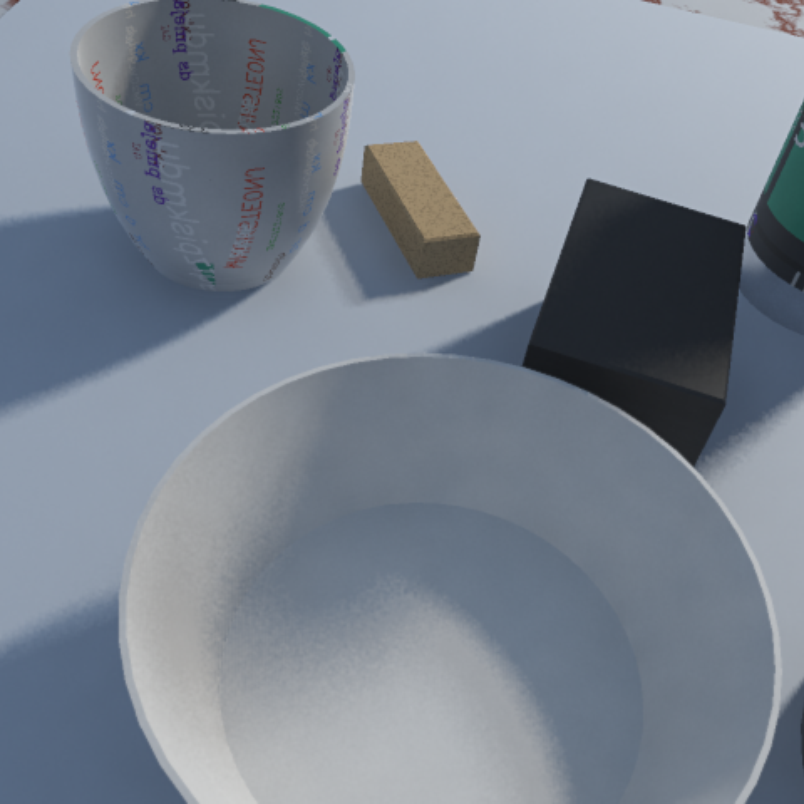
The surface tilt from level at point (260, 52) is 87 degrees.
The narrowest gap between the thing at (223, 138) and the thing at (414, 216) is 0.023 metres.
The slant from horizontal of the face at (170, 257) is 69 degrees.
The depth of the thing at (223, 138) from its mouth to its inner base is 0.057 metres.
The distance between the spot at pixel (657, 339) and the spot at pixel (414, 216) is 0.099 metres.
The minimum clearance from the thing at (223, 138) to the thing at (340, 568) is 0.061 metres.
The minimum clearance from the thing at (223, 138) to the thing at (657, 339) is 0.065 metres.
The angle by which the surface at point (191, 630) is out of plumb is 24 degrees.
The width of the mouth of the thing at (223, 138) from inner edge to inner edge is 0.068 metres.
